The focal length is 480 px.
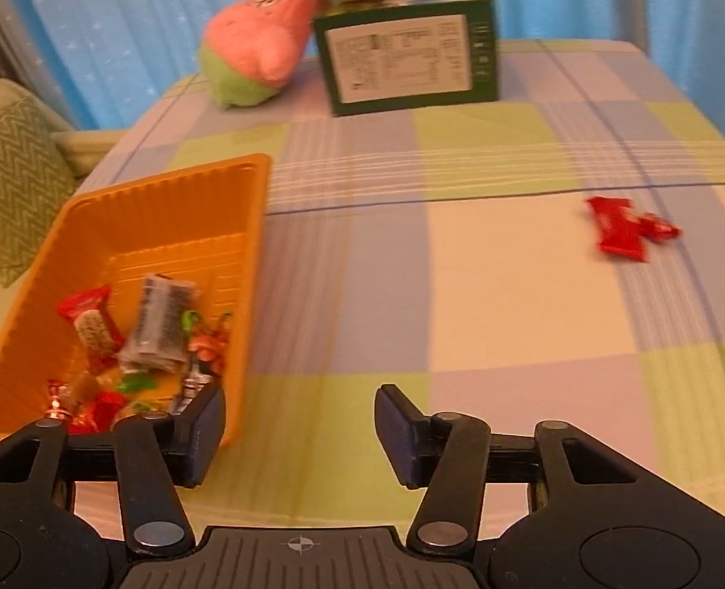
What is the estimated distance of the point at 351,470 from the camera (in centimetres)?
27.1

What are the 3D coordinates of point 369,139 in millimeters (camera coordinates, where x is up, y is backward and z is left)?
(165, -503, -10)

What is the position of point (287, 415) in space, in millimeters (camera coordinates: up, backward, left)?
(-78, -302, 47)

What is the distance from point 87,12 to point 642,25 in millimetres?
1257

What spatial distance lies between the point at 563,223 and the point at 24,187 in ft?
3.968

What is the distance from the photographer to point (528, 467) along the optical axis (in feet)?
0.283

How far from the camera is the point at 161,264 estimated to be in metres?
0.418

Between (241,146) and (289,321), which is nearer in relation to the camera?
(289,321)

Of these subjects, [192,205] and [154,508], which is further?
[192,205]

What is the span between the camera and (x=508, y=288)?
0.345m

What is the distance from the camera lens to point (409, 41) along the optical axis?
0.478m

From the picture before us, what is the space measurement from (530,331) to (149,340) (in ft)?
0.871

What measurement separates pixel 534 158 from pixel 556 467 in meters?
0.421

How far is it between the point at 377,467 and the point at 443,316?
11.9 centimetres

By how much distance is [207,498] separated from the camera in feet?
0.876

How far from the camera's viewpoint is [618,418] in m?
0.264

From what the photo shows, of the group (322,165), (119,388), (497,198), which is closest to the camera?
(119,388)

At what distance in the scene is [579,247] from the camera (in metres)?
0.359

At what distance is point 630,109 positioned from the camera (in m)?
0.483

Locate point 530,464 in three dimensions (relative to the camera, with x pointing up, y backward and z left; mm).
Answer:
(-33, -86, -33)

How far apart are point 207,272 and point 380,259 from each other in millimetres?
150

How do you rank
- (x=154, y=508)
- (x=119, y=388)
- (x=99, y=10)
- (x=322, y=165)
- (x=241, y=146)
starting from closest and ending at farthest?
1. (x=154, y=508)
2. (x=119, y=388)
3. (x=322, y=165)
4. (x=241, y=146)
5. (x=99, y=10)
